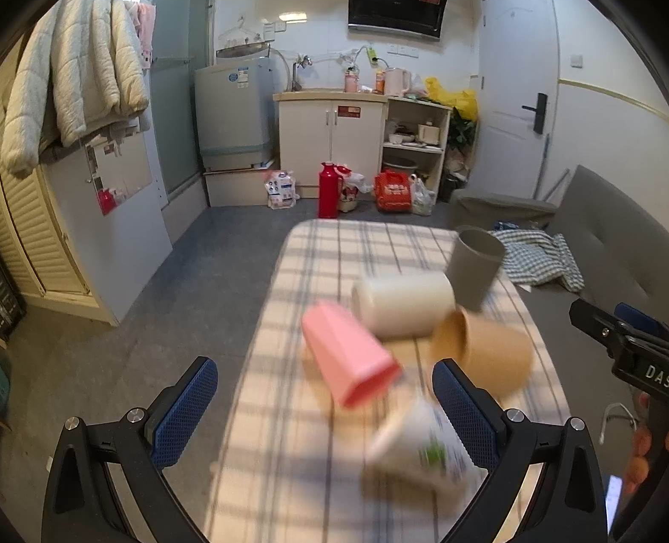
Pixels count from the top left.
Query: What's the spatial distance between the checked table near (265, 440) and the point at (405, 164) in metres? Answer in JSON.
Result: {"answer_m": 1.974}
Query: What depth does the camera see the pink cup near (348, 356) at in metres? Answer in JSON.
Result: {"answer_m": 0.204}
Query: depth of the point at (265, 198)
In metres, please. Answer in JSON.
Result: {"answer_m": 1.776}
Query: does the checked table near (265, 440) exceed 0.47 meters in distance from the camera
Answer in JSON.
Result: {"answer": false}
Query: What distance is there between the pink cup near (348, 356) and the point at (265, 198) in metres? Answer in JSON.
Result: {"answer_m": 1.750}
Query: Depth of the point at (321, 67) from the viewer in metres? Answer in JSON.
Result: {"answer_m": 1.594}
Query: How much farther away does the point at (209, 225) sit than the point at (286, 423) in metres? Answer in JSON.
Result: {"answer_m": 1.355}
